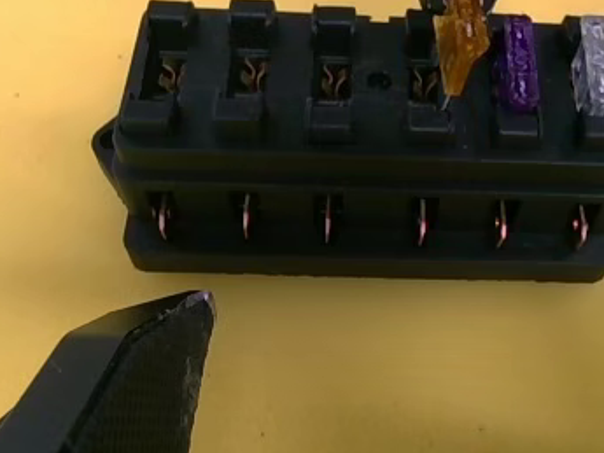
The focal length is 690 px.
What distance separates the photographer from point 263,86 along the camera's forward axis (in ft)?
0.409

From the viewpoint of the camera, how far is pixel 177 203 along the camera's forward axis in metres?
0.128

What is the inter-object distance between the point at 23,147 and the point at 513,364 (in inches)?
4.34

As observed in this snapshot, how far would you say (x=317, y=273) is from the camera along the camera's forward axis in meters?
0.132

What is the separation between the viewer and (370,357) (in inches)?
4.83

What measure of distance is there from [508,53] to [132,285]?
8.1cm

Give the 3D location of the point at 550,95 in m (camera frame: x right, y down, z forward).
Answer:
(0.044, -0.023, 0.118)

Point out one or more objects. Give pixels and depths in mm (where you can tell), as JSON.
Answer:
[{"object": "clear fuse", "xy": [592, 67]}, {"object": "fuse box", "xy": [370, 140], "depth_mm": 114}, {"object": "purple fuse", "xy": [515, 63], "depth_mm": 115}, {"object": "amber fuse", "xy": [461, 32], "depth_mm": 107}]

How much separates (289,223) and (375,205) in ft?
0.055

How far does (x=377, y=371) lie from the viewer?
121 mm

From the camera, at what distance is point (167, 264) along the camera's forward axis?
0.132m

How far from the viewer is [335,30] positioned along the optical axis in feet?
0.410

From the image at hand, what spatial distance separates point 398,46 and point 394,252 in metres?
0.038

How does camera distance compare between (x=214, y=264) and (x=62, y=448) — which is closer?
(x=62, y=448)

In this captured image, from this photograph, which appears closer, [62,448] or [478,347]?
[62,448]

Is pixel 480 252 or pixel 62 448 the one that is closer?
pixel 62 448

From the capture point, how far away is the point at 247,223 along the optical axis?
12.6 cm

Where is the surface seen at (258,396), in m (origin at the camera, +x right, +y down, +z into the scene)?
(-0.008, 0.029, 0.120)
